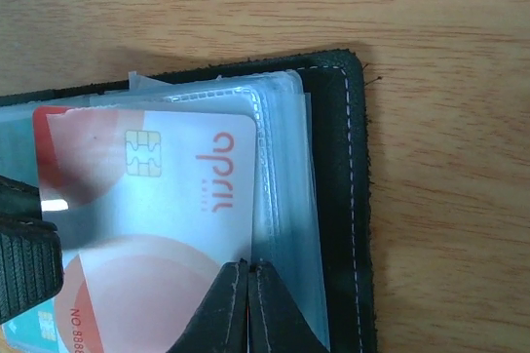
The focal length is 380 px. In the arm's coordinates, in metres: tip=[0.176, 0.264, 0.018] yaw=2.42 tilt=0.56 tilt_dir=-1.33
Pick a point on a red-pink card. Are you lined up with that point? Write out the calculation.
Red-pink card: pixel (151, 209)
Going straight down, the gripper lands at: (266, 266)
Offset right in the image ≈ -0.021 m
Offset up in the image ≈ 0.019 m
Image right, in the arm's axes = (cos(yaw), sin(yaw)) = (cos(2.42), sin(2.42)) = (-0.751, 0.661)
Image up, in the arm's axes = (-sin(yaw), cos(yaw)) = (-0.661, -0.751)
Move = offset right × image right + offset up × image up = -0.021 × (-0.751, 0.661) + 0.019 × (-0.661, -0.751) = (0.003, -0.028) m
New position = tip + move = (0.176, 0.264) + (0.003, -0.028) = (0.179, 0.236) m
Length of the move = √(0.003² + (-0.028)²) = 0.028 m
Lined up (within 0.02 m)? 0.028 ≥ 0.02, so no
